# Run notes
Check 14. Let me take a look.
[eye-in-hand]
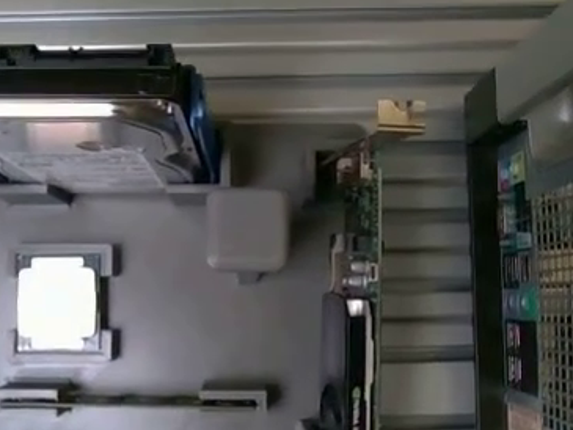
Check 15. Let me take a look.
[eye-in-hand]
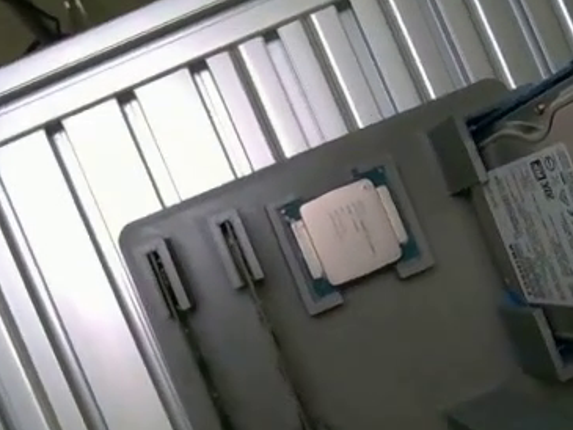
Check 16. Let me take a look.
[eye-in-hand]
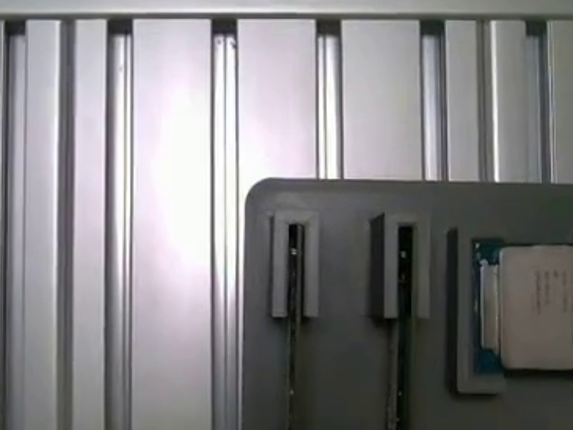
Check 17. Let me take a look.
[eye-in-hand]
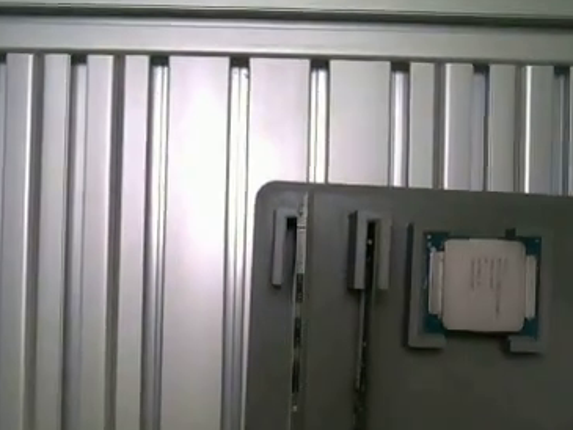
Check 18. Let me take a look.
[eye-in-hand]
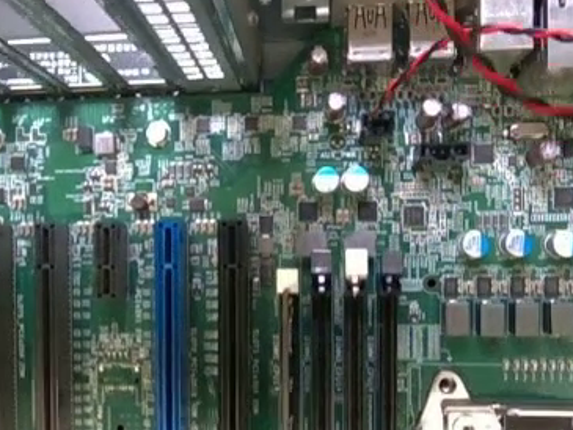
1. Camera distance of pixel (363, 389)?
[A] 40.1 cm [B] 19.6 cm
[B] 19.6 cm
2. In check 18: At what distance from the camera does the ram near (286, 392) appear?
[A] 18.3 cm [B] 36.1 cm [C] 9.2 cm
[A] 18.3 cm
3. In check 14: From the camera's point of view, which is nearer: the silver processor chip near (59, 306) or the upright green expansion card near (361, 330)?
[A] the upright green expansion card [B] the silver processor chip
[A] the upright green expansion card
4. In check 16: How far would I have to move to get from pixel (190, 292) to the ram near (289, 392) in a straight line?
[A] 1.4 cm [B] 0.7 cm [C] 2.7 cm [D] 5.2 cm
[D] 5.2 cm
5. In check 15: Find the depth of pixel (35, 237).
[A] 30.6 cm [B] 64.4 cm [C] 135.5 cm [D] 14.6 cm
[A] 30.6 cm
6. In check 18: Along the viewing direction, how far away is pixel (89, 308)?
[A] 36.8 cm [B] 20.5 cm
[B] 20.5 cm
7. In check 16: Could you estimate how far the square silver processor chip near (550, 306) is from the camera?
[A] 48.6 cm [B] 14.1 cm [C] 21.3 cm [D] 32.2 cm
[C] 21.3 cm
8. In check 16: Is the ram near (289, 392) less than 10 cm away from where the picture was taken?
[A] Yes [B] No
[B] No
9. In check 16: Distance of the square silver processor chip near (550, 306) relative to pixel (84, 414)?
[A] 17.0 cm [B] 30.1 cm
[A] 17.0 cm
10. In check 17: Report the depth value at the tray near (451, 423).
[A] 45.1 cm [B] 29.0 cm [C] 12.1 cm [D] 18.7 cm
[B] 29.0 cm
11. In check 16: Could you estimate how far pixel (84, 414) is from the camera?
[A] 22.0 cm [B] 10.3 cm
[A] 22.0 cm
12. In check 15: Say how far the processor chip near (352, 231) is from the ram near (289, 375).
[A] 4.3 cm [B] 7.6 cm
[B] 7.6 cm
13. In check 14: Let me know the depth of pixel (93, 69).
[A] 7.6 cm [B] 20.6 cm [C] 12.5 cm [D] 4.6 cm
[B] 20.6 cm
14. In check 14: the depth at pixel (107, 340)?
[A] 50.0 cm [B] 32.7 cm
[B] 32.7 cm
